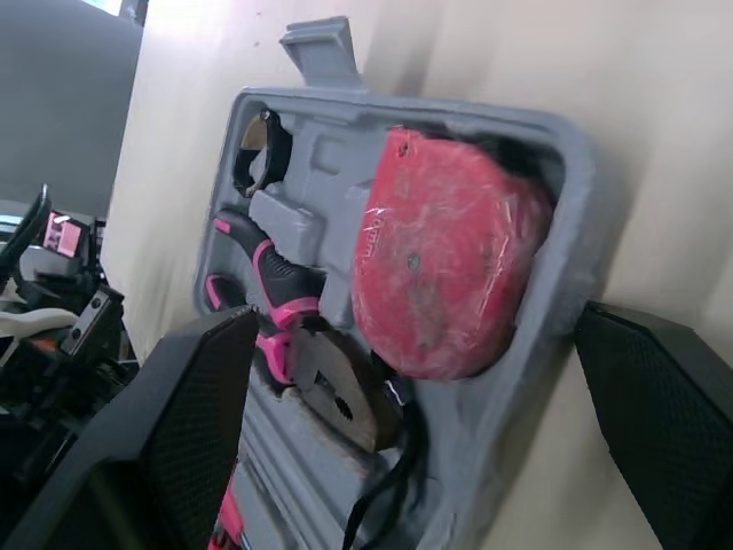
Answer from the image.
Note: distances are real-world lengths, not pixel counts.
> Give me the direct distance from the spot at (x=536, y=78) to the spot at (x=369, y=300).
0.072 m
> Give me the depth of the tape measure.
0.097 m
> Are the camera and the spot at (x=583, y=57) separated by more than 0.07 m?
Yes
